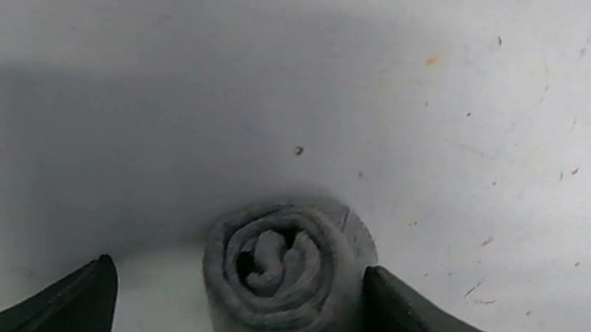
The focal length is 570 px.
- Where does the grey sock @ (284, 292) sit laterally compared with the fingertips?
- Right: 12 millimeters
